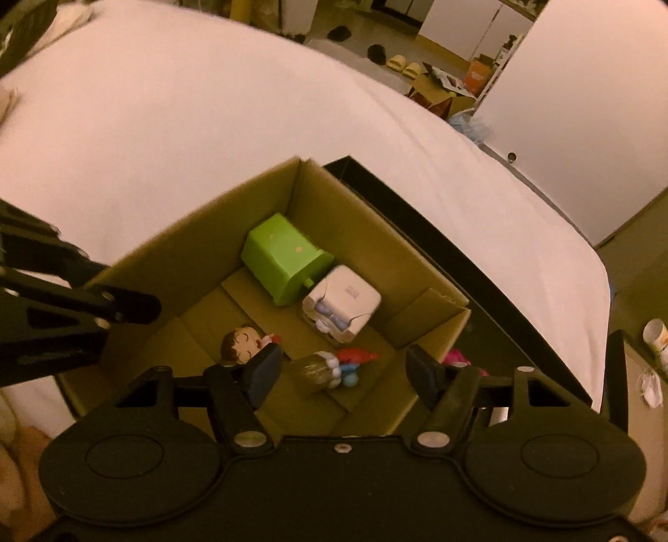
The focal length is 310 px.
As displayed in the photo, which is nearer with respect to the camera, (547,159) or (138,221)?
(138,221)

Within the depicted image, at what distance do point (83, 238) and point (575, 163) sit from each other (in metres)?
1.66

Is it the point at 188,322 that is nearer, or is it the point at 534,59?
the point at 188,322

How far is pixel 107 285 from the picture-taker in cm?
11.4

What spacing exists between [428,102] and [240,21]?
3.048ft

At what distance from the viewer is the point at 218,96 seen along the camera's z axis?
37.9 cm

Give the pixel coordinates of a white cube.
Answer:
(342, 302)

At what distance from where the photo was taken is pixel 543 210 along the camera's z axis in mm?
463

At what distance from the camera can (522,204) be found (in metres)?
0.45

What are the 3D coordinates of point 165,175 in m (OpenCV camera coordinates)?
(-0.194, -0.109, 0.291)

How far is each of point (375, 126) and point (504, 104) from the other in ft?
3.66

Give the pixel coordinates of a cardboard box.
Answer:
(346,217)

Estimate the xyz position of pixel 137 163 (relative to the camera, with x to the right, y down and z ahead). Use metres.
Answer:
(-0.239, -0.129, 0.289)

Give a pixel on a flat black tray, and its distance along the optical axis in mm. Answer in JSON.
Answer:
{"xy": [492, 300], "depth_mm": 318}

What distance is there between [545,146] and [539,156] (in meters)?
0.07

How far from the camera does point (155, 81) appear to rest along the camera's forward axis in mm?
366

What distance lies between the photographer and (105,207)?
25.3 centimetres

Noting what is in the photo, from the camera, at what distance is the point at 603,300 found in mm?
401

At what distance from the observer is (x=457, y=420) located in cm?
6.1

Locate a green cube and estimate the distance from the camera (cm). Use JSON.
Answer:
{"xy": [284, 258], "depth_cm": 20.8}

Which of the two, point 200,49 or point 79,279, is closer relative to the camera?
point 79,279
